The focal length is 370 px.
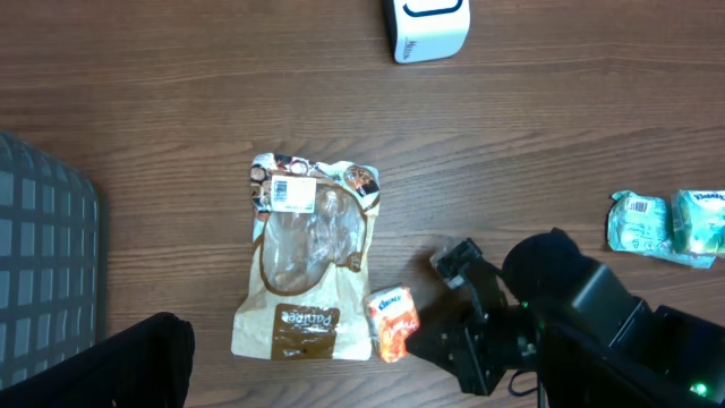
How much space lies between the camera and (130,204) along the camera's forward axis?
1.396 feet

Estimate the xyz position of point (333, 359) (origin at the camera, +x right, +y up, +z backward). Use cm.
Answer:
(-3.6, -17.7, -42.0)

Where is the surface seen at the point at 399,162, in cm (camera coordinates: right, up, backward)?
(4.2, 5.3, -45.8)

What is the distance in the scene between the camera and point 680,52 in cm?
51.3

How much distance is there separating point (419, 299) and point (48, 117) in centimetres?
49.1

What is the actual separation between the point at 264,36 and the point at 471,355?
0.44 meters

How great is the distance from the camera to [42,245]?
0.30m

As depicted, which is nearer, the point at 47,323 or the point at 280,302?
the point at 47,323

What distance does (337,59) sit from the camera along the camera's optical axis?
18.53 inches

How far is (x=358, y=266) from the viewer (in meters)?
0.43

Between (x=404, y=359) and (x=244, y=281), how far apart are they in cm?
20.7

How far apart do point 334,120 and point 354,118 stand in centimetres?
2.4

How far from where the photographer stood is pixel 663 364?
0.794ft

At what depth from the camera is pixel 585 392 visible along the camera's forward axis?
3.06 inches

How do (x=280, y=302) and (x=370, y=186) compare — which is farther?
(x=370, y=186)

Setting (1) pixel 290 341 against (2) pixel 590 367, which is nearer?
(2) pixel 590 367

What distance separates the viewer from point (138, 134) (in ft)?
1.43
